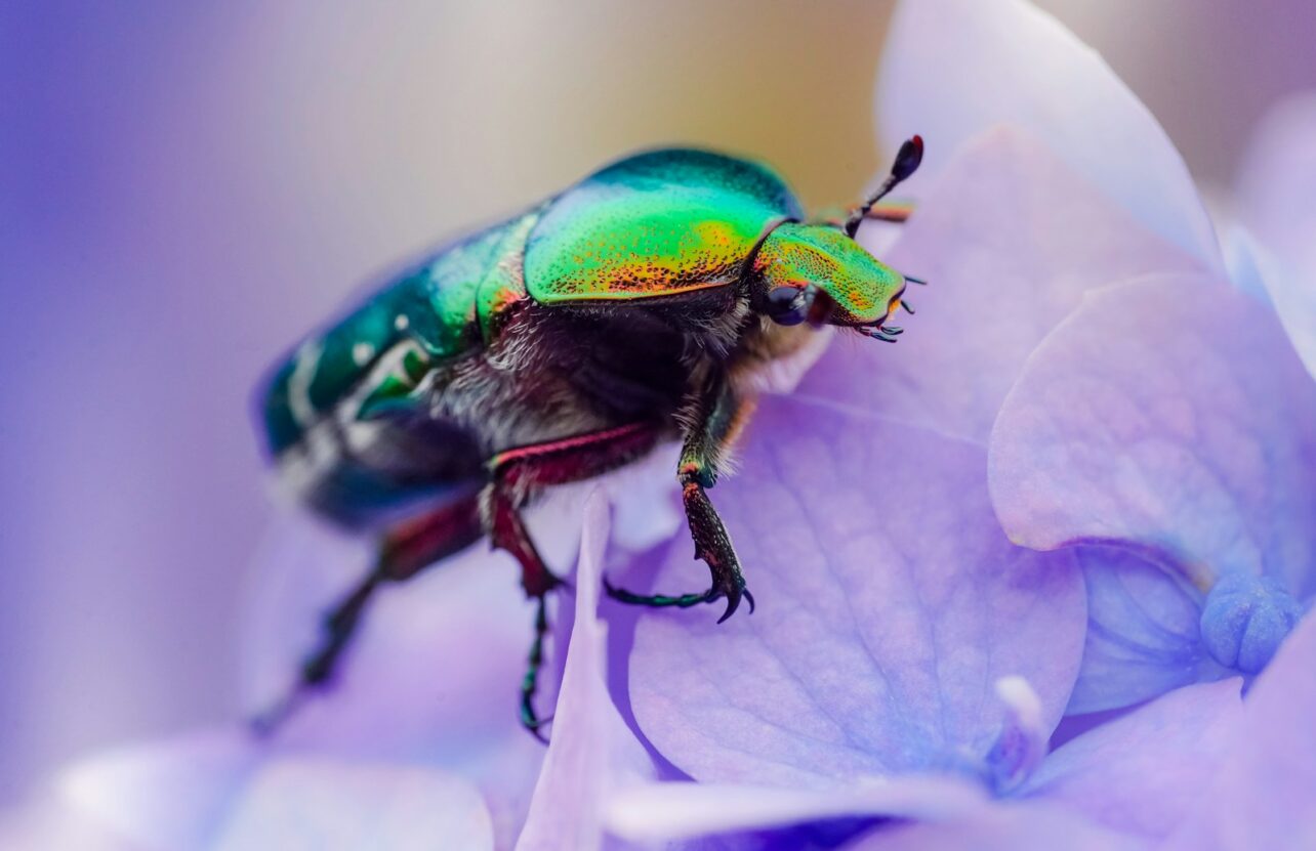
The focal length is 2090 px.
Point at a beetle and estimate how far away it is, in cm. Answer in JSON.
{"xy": [568, 367], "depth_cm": 5.7}
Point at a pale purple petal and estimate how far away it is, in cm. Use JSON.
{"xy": [856, 611], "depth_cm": 4.5}
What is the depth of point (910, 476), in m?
0.047
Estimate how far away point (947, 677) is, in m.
0.044
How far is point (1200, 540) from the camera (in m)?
0.046
